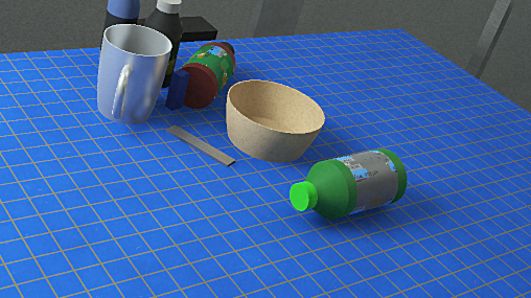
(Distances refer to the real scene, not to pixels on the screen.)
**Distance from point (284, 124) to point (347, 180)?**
20 cm

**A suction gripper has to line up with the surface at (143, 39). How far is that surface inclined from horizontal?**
90°

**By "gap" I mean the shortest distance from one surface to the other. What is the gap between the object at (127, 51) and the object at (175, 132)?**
3 cm

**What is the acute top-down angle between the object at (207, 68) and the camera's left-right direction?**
75°

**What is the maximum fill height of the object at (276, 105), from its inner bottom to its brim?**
5 cm

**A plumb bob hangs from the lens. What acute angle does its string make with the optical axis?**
59°

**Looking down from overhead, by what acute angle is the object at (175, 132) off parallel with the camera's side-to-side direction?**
31°

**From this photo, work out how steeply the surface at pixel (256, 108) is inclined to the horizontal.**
73°

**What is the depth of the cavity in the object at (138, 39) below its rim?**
9 cm

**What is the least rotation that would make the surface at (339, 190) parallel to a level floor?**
60°

